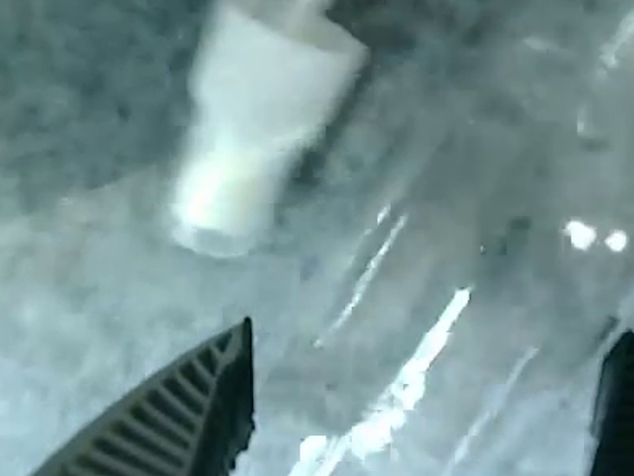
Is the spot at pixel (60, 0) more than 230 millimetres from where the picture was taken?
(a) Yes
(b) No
b
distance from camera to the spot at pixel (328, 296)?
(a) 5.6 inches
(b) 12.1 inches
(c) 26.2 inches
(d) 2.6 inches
a
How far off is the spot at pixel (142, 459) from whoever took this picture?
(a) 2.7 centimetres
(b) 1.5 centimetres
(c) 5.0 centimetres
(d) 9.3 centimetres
d
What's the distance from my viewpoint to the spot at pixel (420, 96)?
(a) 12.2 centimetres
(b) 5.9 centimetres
a
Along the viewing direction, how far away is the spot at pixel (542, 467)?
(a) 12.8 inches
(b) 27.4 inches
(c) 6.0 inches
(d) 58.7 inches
c
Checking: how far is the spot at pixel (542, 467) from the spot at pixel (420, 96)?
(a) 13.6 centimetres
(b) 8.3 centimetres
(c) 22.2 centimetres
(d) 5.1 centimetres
b
